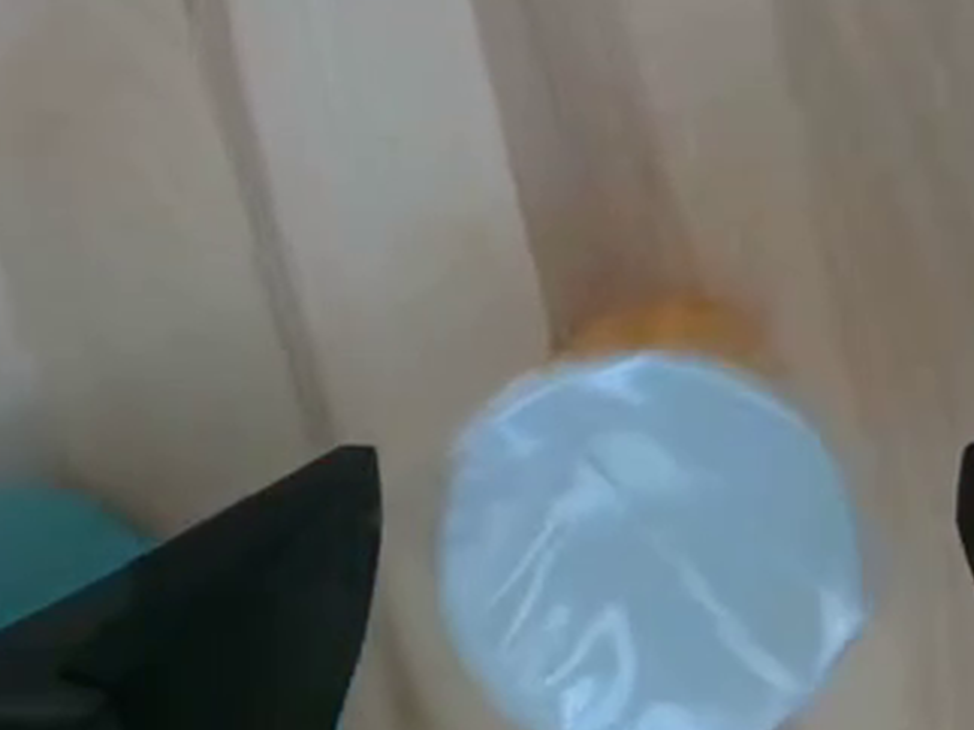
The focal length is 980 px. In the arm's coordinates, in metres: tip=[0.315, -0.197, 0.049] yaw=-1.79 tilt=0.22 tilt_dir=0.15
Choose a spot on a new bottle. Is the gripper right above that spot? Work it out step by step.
New bottle: pixel (646, 559)
Spot straight below the gripper: (677, 493)
Gap right in the picture ~ -0.003 m
Gap up in the picture ~ -0.004 m
Picture right, in the arm's axes = (cos(yaw), sin(yaw)) = (cos(-1.79), sin(-1.79)) = (-0.217, -0.976)
Picture up, in the arm's axes = (-sin(yaw), cos(yaw)) = (0.976, -0.217)
Move = gap right * picture right + gap up * picture up = -0.003 * (-0.217, -0.976) + (-0.004) * (0.976, -0.217) = (-0.003, 0.004) m
Target = tip + move = (0.315, -0.197) + (-0.003, 0.004) = (0.312, -0.193) m
Distance to move = sqrt((-0.003)**2 + 0.004**2) = 0.005 m
Lined up (within 0.02 m)? 0.005 < 0.02, so yes
